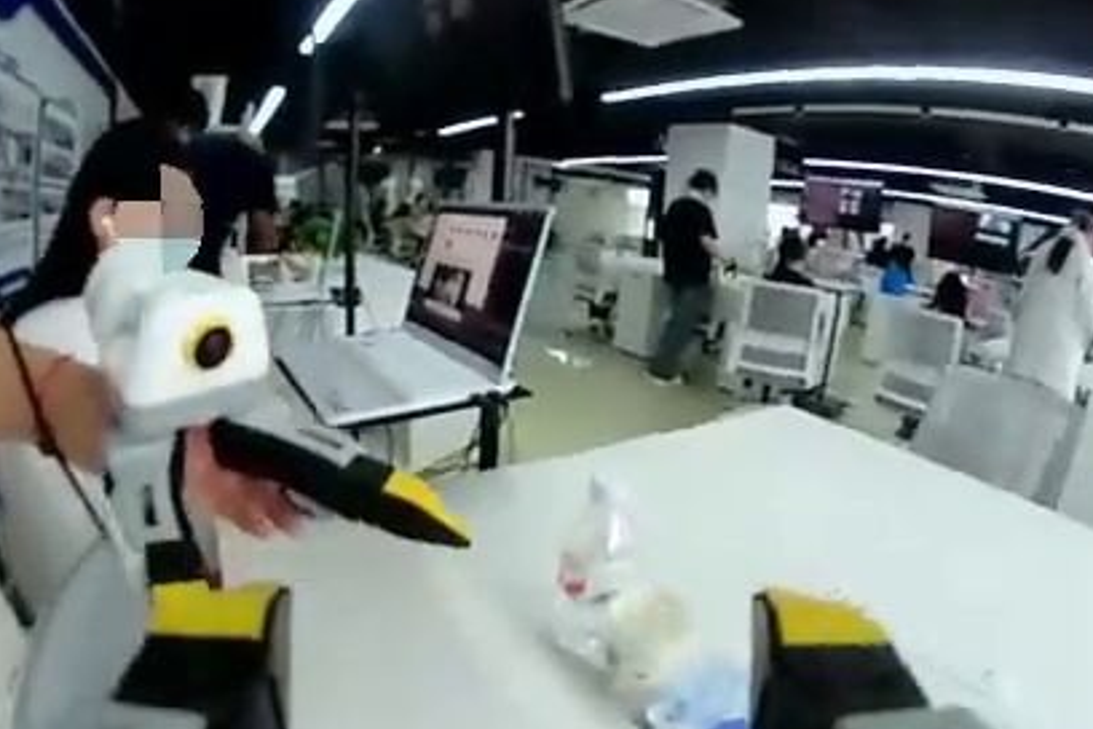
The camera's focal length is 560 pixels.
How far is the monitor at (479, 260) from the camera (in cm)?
85.2
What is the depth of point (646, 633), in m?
0.406
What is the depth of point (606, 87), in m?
5.269
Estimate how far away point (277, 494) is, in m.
0.272
